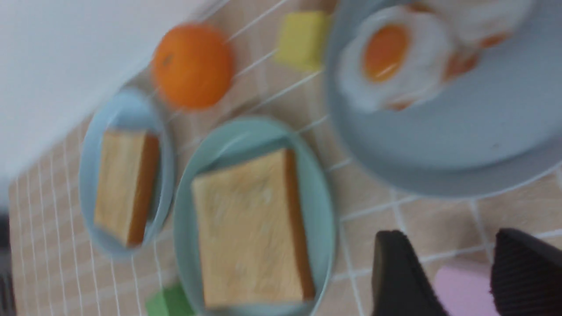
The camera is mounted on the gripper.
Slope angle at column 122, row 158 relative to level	4 deg
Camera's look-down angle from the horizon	50 deg
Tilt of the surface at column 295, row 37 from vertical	83 deg
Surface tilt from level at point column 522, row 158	39 deg
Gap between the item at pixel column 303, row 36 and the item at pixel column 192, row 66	82 mm
